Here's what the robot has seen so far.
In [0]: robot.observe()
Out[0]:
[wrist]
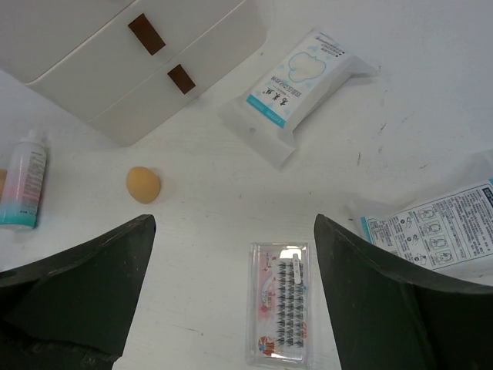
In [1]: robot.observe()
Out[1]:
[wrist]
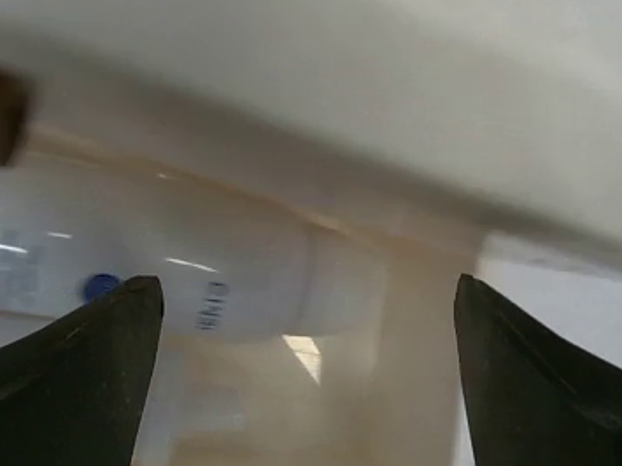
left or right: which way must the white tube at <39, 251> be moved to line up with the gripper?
right
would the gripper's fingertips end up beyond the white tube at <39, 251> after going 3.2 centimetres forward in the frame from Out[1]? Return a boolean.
true
